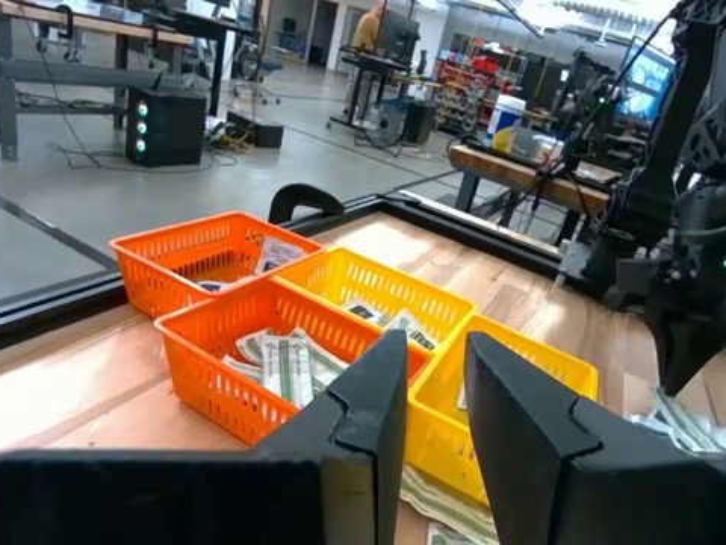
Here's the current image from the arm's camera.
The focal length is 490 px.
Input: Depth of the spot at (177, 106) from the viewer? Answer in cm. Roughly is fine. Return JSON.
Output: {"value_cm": 286}
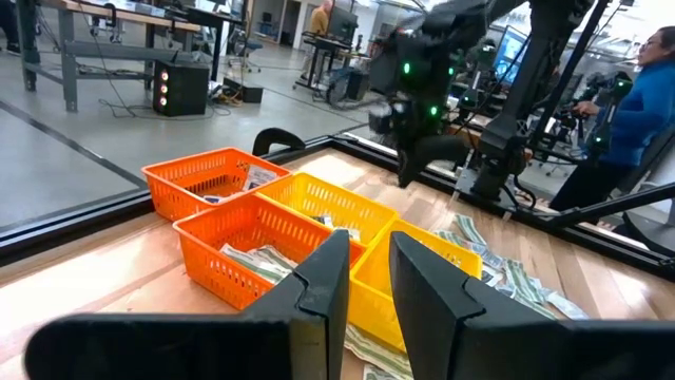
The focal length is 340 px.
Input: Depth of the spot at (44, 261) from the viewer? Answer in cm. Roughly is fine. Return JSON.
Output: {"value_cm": 30}
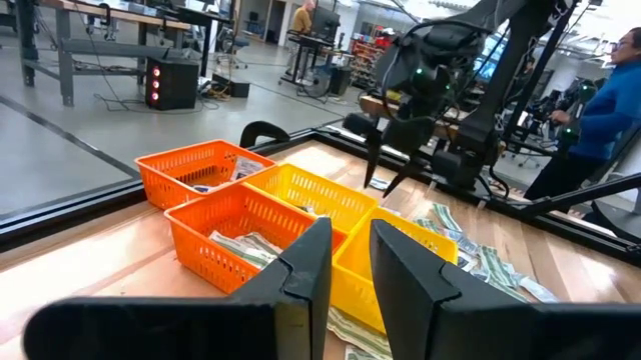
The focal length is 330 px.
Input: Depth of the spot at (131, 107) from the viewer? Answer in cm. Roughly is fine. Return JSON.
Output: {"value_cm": 279}
